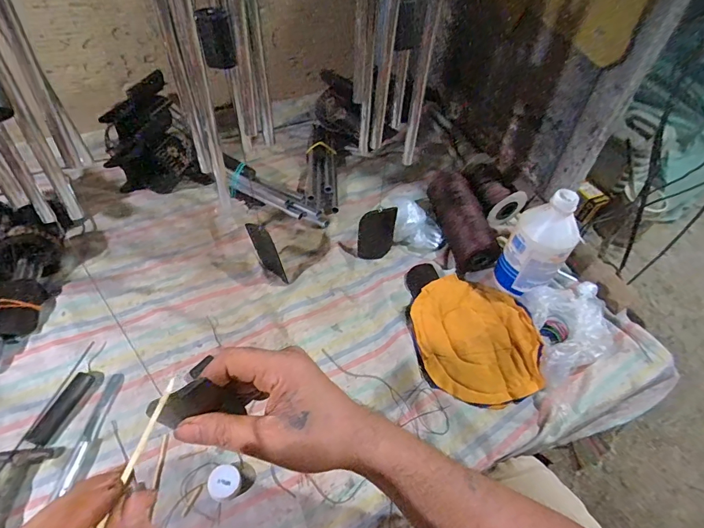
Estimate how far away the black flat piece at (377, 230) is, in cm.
58.3
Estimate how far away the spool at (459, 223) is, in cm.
62.2
